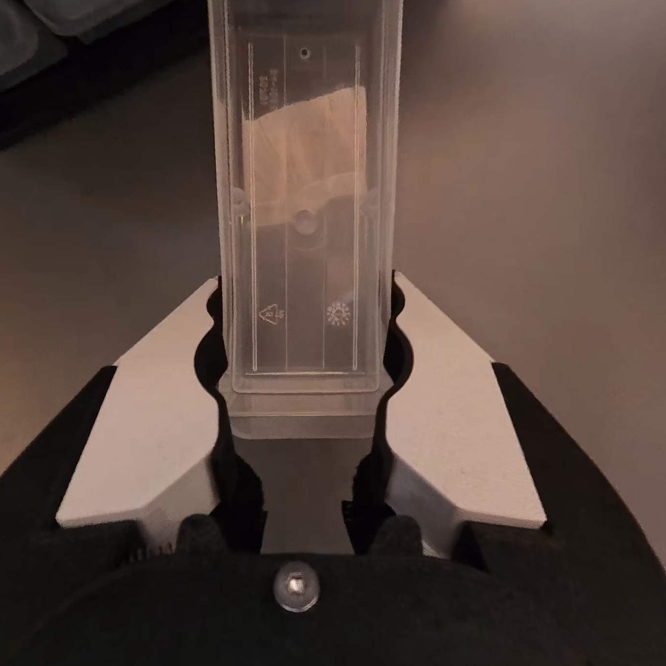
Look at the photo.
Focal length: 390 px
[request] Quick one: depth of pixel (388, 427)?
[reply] roughly 7.8 centimetres
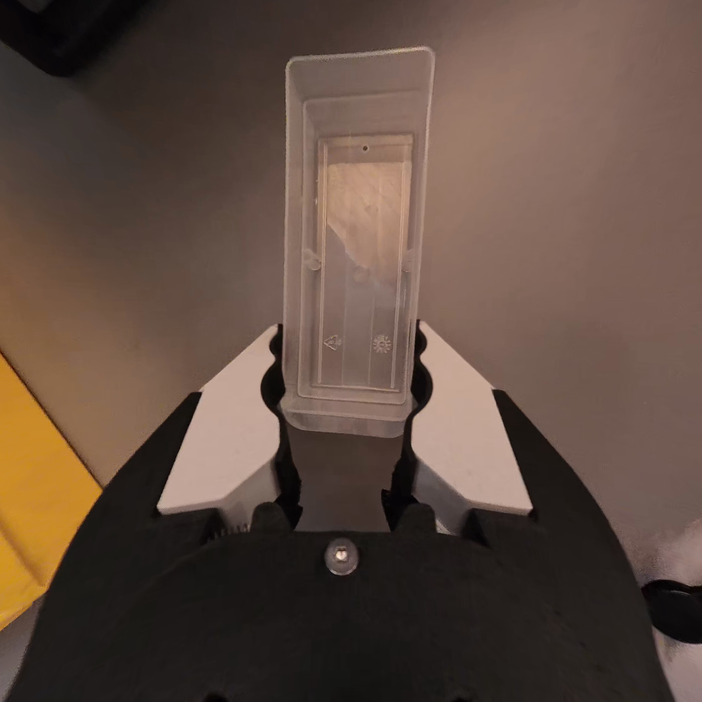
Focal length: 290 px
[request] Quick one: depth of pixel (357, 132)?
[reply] roughly 14.1 centimetres
